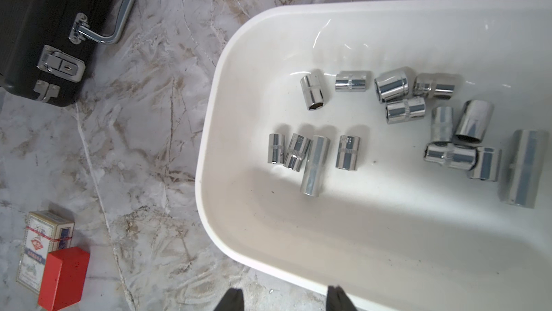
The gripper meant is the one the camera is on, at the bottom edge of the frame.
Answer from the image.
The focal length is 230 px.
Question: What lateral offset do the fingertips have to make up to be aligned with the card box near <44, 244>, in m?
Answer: Roughly 0.305 m to the left.

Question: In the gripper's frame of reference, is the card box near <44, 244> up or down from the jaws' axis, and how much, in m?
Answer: The gripper's vertical error to the card box near <44, 244>, expressed in its own frame, is 0.124 m down.

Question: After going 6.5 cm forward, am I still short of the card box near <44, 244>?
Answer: yes

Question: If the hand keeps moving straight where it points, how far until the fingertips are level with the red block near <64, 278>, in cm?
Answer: 12.4 cm or so.

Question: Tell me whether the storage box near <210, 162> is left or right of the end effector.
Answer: Left, as far as I can tell.

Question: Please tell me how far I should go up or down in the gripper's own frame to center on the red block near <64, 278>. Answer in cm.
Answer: The up/down move of the end effector in its own frame that lines it up with the red block near <64, 278> is 14.2 cm down.

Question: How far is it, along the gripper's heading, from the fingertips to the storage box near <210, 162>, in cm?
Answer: 9.7 cm or so.

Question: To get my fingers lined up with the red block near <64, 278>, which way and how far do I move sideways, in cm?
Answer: Roughly 26.1 cm to the left for the red block near <64, 278>.

